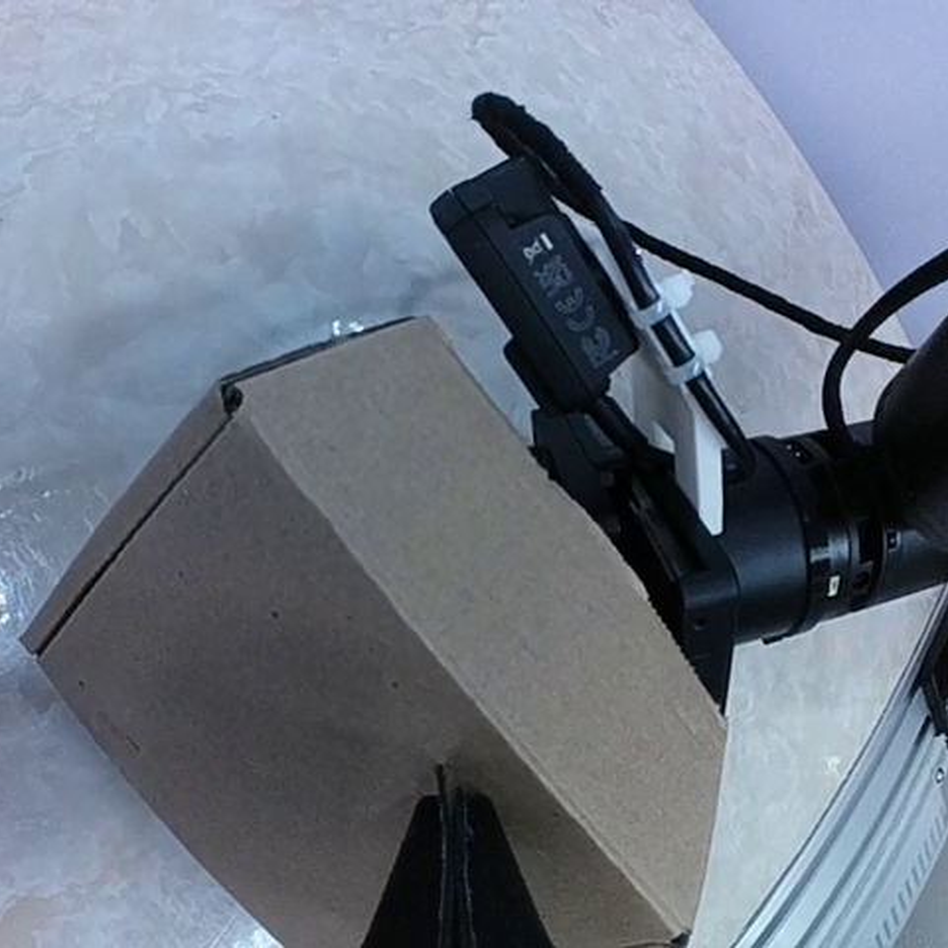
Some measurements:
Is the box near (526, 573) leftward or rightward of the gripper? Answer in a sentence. Relative to my fingers, the box near (526, 573) is on my right.
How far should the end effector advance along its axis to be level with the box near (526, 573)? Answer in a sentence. The box near (526, 573) lies ahead of the gripper tips, along the gripper axis, by 3.0 centimetres.
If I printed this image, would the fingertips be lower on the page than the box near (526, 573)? Yes.
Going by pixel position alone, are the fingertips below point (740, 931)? No.
